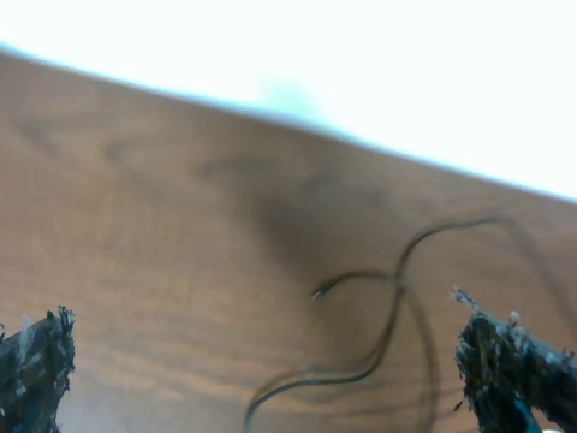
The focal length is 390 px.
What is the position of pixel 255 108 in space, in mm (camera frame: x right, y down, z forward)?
(-44, -142, 514)

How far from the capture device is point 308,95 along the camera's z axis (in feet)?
1.580

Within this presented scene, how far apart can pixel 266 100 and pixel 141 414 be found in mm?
380

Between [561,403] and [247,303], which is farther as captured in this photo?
[247,303]

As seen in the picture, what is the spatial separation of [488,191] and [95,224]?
53.6cm

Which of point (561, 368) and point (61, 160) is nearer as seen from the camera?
point (561, 368)

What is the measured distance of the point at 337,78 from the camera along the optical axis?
452 mm

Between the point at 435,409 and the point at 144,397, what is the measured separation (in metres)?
0.316

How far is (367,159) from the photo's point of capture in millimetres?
548

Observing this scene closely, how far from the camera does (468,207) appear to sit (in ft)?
1.875

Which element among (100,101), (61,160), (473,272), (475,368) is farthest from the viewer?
(473,272)

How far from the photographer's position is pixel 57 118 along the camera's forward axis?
0.433 metres

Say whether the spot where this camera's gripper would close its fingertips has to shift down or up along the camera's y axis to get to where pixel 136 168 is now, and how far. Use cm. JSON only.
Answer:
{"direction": "up", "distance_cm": 9.0}

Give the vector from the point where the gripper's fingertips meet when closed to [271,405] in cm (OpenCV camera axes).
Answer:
(-1.0, 15.8, 30.1)

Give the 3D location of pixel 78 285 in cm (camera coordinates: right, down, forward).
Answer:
(-21.2, 7.0, 37.8)

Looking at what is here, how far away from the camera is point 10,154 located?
402 millimetres

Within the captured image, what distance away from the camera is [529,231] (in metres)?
0.589

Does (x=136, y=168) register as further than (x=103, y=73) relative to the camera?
No

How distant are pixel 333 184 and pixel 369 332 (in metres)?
0.188

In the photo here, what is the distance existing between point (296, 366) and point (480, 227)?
1.080 ft

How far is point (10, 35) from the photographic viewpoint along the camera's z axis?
0.431 metres

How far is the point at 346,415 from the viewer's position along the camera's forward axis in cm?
41.5

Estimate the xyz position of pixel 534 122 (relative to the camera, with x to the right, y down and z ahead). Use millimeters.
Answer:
(292, -113, 487)

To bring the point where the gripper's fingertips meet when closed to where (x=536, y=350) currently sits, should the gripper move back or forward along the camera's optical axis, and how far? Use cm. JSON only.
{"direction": "back", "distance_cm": 2.1}

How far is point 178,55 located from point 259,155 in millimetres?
152

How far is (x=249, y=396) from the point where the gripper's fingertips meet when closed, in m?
0.333

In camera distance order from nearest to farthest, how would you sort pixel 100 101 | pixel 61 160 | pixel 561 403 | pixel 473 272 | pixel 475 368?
pixel 561 403, pixel 475 368, pixel 61 160, pixel 100 101, pixel 473 272
